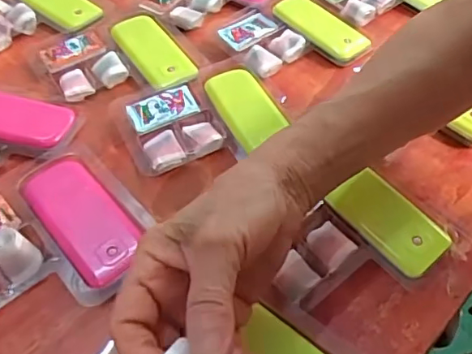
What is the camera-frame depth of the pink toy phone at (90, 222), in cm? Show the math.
Edge pixels: (39, 170), (121, 277)
Actual size across the line of sight ~ 9.2 cm
Apparent size = sqrt((121 - 39)**2 + (277 - 170)**2) = 135 px
Focal length ~ 530 px
Distance = focal length * actual size / apparent size = 530 * 9.2 / 135 = 36.1 cm
